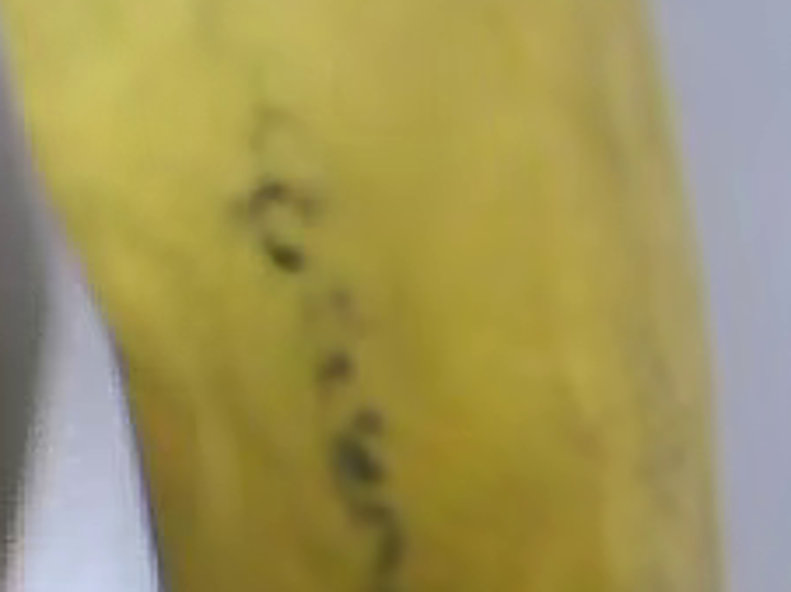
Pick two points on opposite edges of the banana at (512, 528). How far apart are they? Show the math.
True size ≈ 3.3 cm
Endpoints: (163, 578), (714, 500)
Apparent size = √((714 − 163)² + (578 − 500)²) = 556 px
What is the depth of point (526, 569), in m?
0.09
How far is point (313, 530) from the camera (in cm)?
9.2
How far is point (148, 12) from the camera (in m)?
0.09
